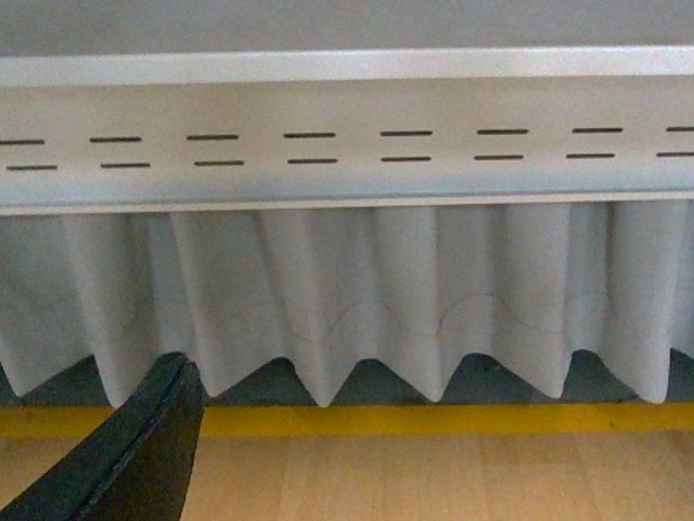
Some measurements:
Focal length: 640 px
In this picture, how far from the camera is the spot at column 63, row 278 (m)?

0.740 meters

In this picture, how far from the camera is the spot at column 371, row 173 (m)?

0.684 meters

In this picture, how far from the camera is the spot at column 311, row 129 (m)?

0.633 meters

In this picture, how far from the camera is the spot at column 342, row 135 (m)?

0.640 meters

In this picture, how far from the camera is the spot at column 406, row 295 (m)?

0.722 meters

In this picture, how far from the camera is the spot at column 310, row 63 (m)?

0.484 meters

